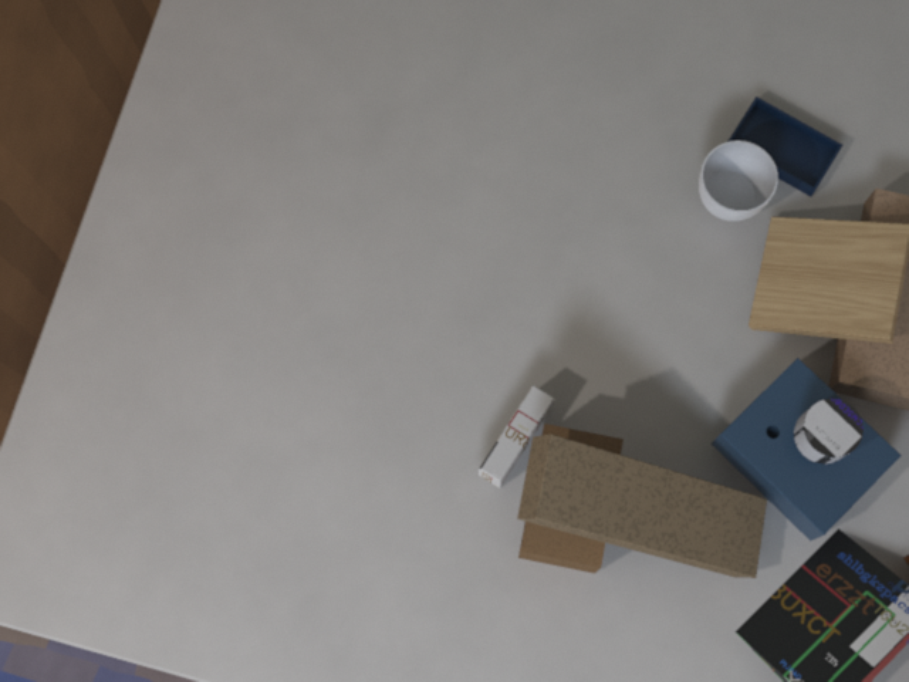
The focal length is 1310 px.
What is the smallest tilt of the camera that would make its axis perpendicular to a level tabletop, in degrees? 15 deg.
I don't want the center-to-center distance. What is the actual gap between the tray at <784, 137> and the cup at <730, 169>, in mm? 7 mm.
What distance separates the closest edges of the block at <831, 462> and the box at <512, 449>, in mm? 102 mm.
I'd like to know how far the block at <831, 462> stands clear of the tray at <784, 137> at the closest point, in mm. 120 mm.
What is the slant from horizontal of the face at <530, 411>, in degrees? 0 deg.
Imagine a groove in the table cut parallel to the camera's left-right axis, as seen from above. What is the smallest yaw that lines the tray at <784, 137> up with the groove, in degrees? 33 deg.
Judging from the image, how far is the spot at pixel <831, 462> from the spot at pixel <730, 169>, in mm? 208 mm.
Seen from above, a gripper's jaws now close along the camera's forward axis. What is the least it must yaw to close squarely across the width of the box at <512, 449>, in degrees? 57 deg.
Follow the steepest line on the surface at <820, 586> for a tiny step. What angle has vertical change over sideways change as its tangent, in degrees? 23 deg.
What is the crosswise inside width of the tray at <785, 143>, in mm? 35 mm.
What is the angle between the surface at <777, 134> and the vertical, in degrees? 90 deg.
